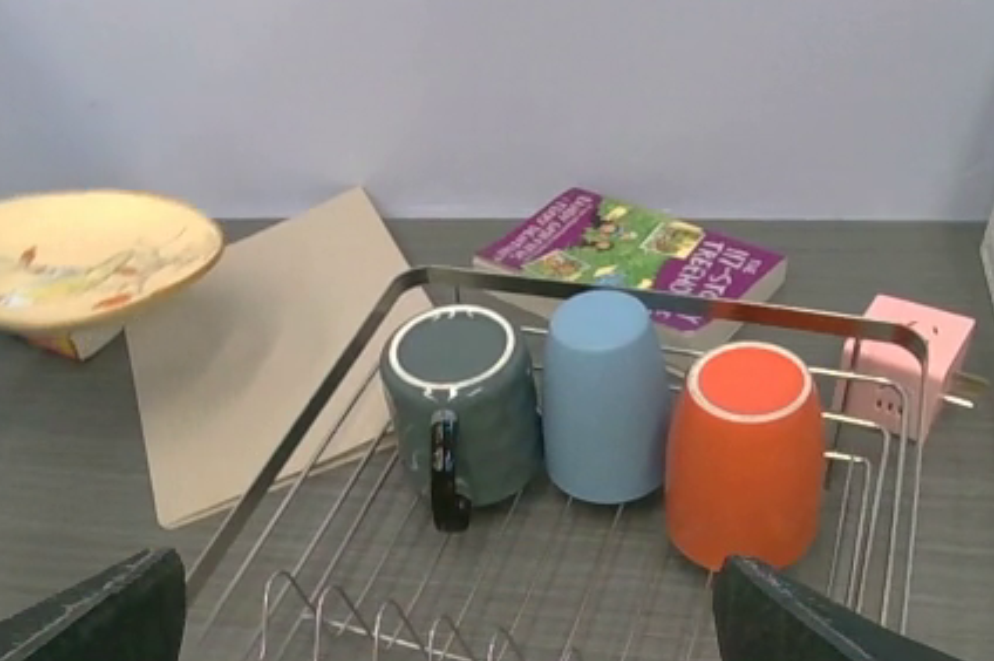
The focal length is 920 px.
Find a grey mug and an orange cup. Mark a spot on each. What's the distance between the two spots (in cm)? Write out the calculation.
Grey mug: at (455, 364), depth ≈ 49.9 cm
Orange cup: at (744, 488), depth ≈ 44.5 cm
Difference across the image ≈ 15.5 cm
Depth difference = 49.9 − 44.5 = 5.4 cm
Distance = √(difference across the image² + depth difference²) = √(15.5² + 5.4²) = 16.4 cm
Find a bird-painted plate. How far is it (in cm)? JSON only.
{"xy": [80, 259], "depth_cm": 63.7}
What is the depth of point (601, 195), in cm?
76.0
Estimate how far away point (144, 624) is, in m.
0.131
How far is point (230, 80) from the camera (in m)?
0.779
